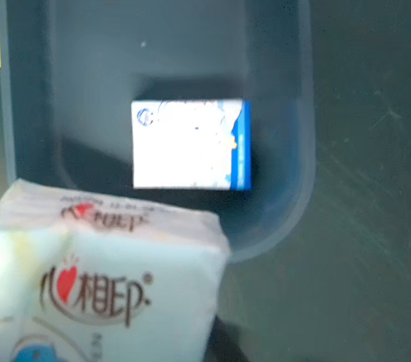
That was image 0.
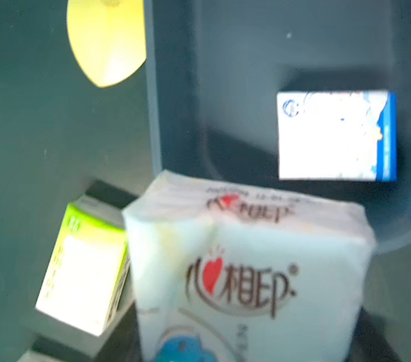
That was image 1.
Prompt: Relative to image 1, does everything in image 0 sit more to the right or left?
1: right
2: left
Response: 2

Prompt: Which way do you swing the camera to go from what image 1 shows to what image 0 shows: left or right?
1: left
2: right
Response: 2

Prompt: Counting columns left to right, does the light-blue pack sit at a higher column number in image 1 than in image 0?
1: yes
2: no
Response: 1

